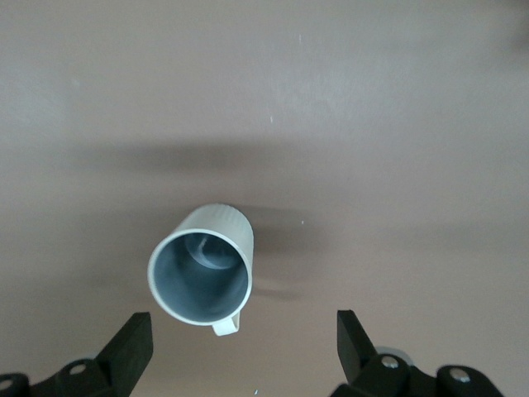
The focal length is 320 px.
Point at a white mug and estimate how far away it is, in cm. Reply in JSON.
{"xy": [201, 264], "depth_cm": 33.9}
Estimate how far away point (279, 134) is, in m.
0.31
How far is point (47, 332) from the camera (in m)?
0.37
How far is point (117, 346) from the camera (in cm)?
11.9
